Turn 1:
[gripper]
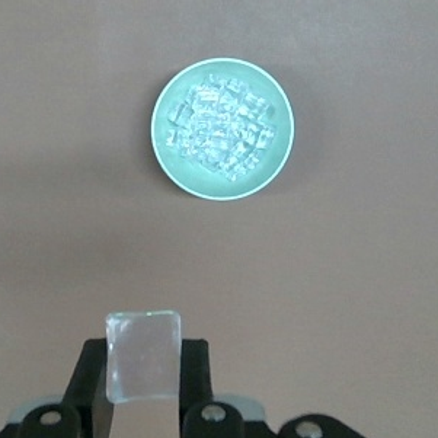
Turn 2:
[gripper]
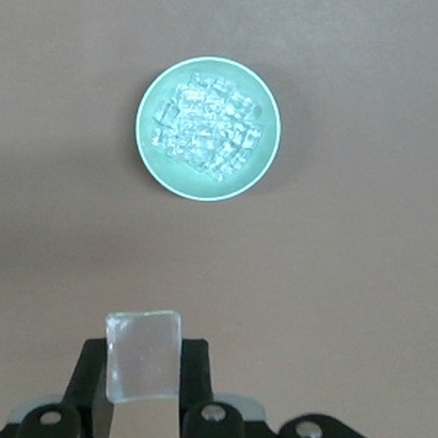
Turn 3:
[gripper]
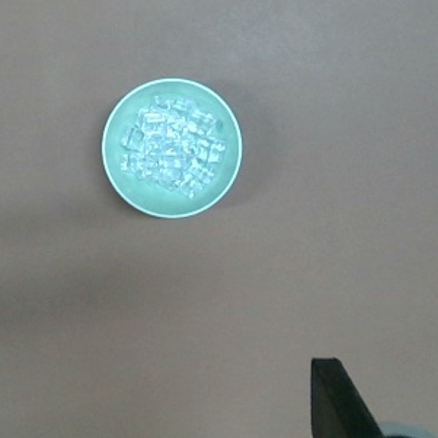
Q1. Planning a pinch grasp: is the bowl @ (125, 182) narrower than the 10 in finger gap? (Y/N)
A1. Y

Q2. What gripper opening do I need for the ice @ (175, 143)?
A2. About 3.8 in.

